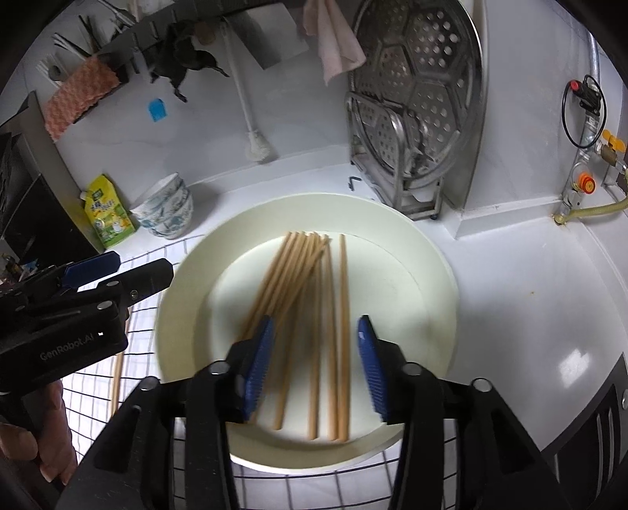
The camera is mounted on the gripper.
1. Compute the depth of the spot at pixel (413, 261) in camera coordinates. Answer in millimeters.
Looks like 246 millimeters.
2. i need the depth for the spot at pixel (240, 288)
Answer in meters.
Estimated at 0.282 meters.
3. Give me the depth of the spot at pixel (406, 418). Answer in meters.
Close to 0.061 meters.
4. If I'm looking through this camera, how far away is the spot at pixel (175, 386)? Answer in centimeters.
The camera is 6.9 centimeters from the spot at pixel (175, 386).
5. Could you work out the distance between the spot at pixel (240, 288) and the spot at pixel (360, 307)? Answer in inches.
The distance is about 5.6 inches.
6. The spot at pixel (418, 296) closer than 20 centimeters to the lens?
No
